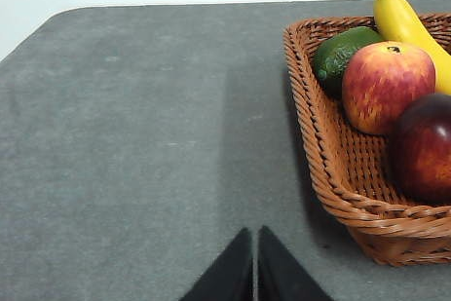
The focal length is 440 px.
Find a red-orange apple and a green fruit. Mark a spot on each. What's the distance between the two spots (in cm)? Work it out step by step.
Red-orange apple: pixel (388, 74), depth ≈ 32.3 cm
Green fruit: pixel (331, 57), depth ≈ 38.9 cm
Difference in the image plane ≈ 3.8 cm
Depth difference = 38.9 − 32.3 = 6.6 cm
Distance = √(difference in the image plane² + depth difference²) = √(3.8² + 6.6²) = 7.6 cm
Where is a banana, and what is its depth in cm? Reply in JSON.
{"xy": [398, 23], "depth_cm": 39.5}
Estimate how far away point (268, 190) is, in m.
0.322
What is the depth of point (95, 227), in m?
0.293
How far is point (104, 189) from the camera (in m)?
0.327
